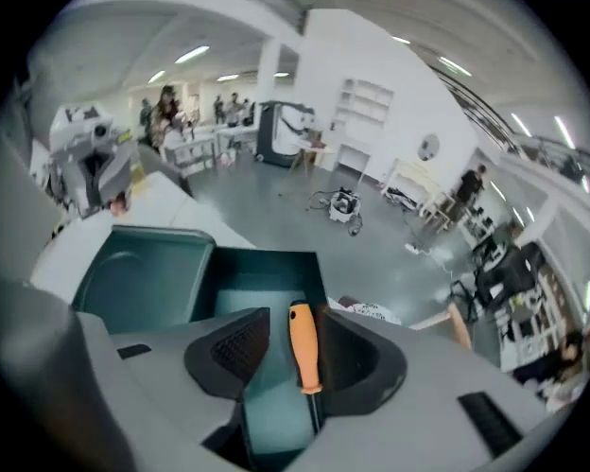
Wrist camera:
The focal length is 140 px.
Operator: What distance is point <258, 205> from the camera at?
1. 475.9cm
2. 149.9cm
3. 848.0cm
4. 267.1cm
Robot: 2. 149.9cm
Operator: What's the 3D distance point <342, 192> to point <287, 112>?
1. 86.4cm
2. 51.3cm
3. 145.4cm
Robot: 3. 145.4cm
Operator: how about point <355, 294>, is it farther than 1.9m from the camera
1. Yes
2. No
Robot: 2. No
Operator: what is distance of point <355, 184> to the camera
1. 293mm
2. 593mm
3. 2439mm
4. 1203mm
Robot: 3. 2439mm
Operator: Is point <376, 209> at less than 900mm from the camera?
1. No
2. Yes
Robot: 1. No
